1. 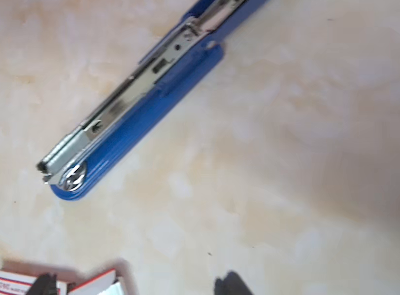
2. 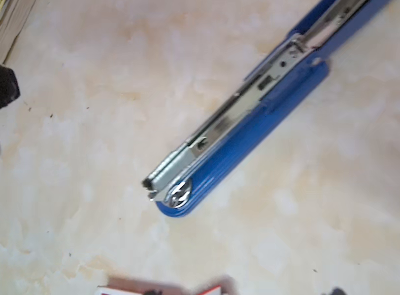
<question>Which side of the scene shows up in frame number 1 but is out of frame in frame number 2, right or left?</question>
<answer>Right</answer>
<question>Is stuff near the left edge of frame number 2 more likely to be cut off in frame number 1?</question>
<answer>Yes</answer>
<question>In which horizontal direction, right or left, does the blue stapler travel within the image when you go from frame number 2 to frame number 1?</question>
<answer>Left</answer>
